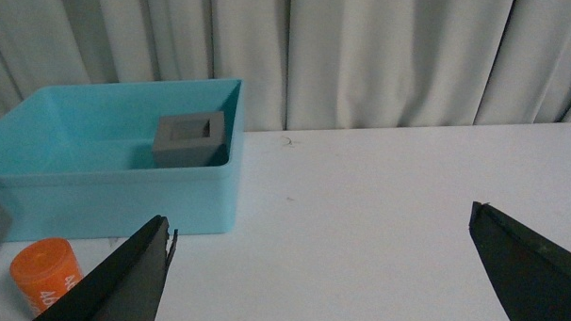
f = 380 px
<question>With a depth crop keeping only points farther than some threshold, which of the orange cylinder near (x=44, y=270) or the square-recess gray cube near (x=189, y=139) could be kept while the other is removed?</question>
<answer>the square-recess gray cube</answer>
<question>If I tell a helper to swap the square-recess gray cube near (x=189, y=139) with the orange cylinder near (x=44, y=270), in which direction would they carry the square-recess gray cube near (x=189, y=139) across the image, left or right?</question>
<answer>left</answer>
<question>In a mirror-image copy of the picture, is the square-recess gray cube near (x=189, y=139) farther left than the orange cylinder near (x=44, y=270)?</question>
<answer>yes</answer>
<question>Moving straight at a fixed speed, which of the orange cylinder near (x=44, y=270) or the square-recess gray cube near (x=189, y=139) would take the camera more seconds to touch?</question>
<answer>the square-recess gray cube</answer>
